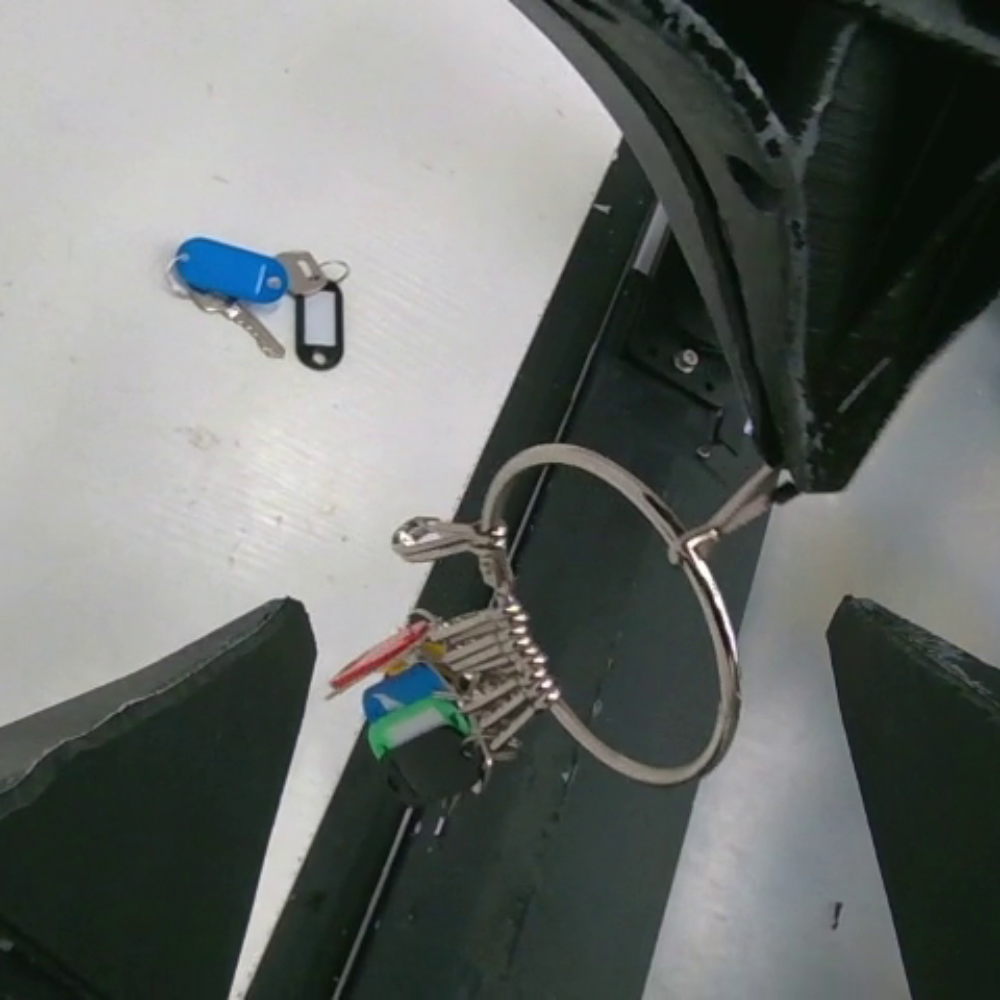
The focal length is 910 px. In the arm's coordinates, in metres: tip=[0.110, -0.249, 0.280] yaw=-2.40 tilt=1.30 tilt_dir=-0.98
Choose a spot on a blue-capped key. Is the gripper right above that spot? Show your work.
Blue-capped key: at (219, 269)
Where the gripper would land: (288, 770)
Gap right in the image ≈ -0.059 m
Gap up in the image ≈ 0.209 m
Image right, in the arm's axes = (cos(yaw), sin(yaw)) = (cos(-2.40), sin(-2.40)) = (-0.737, -0.675)
Image up, in the arm's axes = (-sin(yaw), cos(yaw)) = (0.675, -0.737)
Move = gap right × image right + gap up × image up = -0.059 × (-0.737, -0.675) + 0.209 × (0.675, -0.737) = (0.185, -0.114) m
Target = tip + move = (0.110, -0.249) + (0.185, -0.114) = (0.295, -0.363) m
Distance to move = √(0.185² + (-0.114)²) = 0.217 m
Lined up (within 0.02 m)? 0.217 ≥ 0.02, so no
